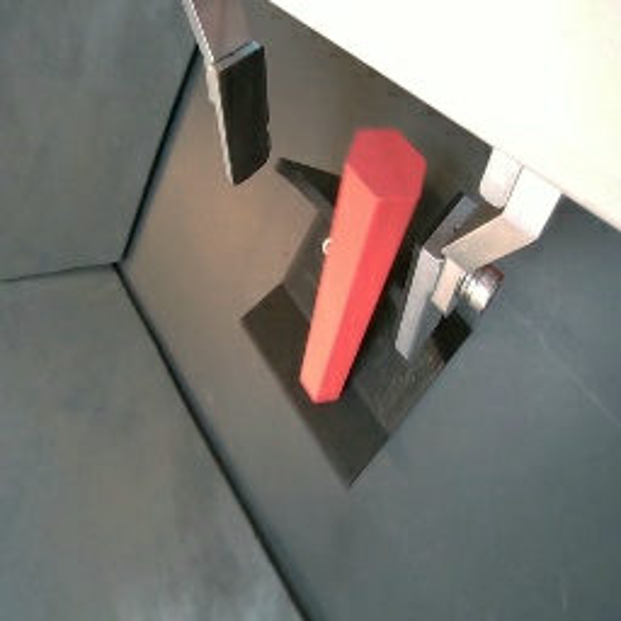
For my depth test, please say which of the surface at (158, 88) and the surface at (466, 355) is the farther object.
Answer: surface at (158, 88)
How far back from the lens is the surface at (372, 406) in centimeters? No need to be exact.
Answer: 27
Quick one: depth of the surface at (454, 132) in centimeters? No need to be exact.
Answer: 23
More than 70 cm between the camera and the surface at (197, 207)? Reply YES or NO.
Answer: NO
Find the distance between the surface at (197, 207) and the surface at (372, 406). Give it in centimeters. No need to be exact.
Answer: 21
